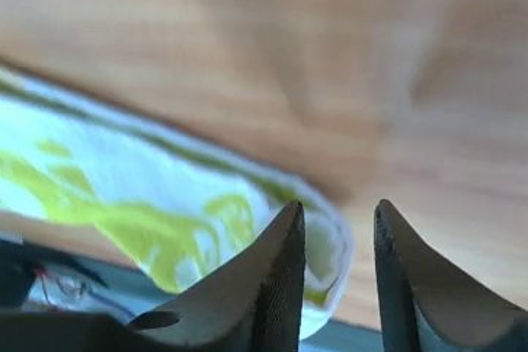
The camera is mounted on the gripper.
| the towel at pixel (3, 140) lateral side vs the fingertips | left |
